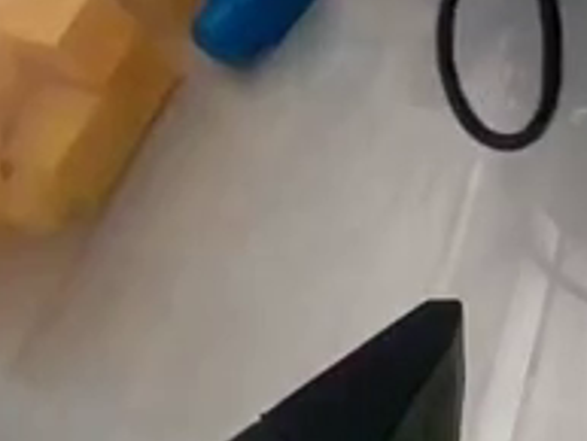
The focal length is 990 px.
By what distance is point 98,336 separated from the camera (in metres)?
0.419

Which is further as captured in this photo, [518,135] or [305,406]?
[518,135]

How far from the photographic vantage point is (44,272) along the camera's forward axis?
1.444ft

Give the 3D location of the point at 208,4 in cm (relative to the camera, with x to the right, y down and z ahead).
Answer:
(-3.4, -9.1, 42.8)

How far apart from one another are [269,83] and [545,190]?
138mm

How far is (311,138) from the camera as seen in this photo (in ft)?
1.369

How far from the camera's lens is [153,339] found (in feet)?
1.335

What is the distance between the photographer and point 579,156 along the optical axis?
363mm

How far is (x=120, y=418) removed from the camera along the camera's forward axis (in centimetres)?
39.8

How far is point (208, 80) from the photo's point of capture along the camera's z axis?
0.454 metres

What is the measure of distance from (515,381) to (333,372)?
26.4 cm

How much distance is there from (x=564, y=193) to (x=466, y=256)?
4.4 centimetres

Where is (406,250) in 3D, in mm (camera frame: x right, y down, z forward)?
(44, 12, 377)

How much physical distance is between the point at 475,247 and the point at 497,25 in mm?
101

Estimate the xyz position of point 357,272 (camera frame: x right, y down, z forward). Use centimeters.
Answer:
(2.6, 2.0, 38.2)

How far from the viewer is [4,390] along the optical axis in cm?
42.6

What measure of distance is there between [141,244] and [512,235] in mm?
158

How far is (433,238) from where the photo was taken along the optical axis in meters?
0.375

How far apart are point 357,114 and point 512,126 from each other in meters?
0.068
